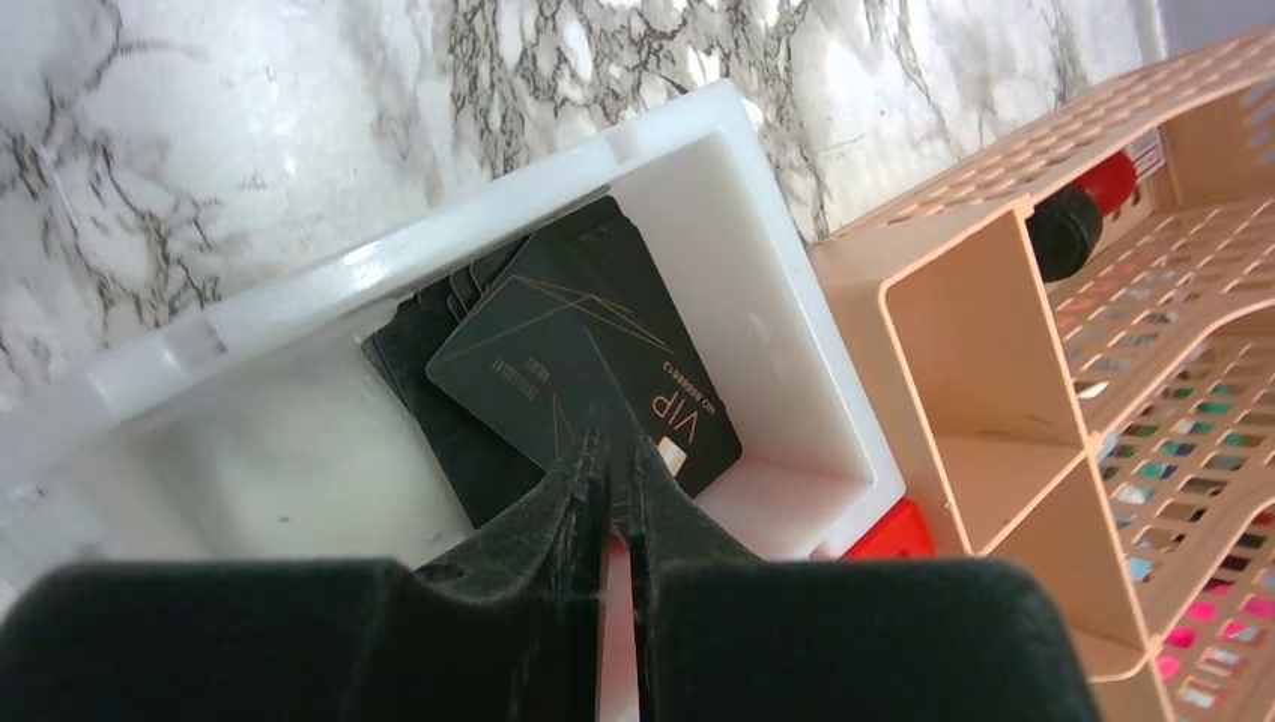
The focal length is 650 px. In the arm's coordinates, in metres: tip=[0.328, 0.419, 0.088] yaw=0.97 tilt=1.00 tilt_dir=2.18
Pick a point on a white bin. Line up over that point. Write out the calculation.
White bin: at (722, 196)
Spot straight below the gripper: (524, 431)
Error right in the picture: about 0.028 m
Error up in the picture: about 0.060 m
Picture right, in the arm's axes = (cos(yaw), sin(yaw)) = (cos(0.97), sin(0.97)) = (0.565, 0.825)
Picture up, in the arm's axes = (-sin(yaw), cos(yaw)) = (-0.825, 0.565)
Move = error right * picture right + error up * picture up = 0.028 * (0.565, 0.825) + 0.060 * (-0.825, 0.565) = (-0.034, 0.057) m
Goal = tip + move = (0.328, 0.419) + (-0.034, 0.057) = (0.294, 0.476) m
Distance to move = sqrt((-0.034)^2 + 0.057^2) = 0.066 m
Lined up already (within 0.02 m)? 0.066 >= 0.02, so no
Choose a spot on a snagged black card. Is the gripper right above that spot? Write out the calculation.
Snagged black card: at (557, 354)
Spot straight below the gripper: (524, 431)
Error right in the picture: about 0.001 m
Error up in the picture: about 0.023 m
Picture right, in the arm's axes = (cos(yaw), sin(yaw)) = (cos(0.97), sin(0.97)) = (0.565, 0.825)
Picture up, in the arm's axes = (-sin(yaw), cos(yaw)) = (-0.825, 0.565)
Move = error right * picture right + error up * picture up = 0.001 * (0.565, 0.825) + 0.023 * (-0.825, 0.565) = (-0.018, 0.014) m
Goal = tip + move = (0.328, 0.419) + (-0.018, 0.014) = (0.310, 0.433) m
Distance to move = sqrt((-0.018)^2 + 0.014^2) = 0.023 m
Lined up (within 0.02 m)? 0.023 >= 0.02, so no
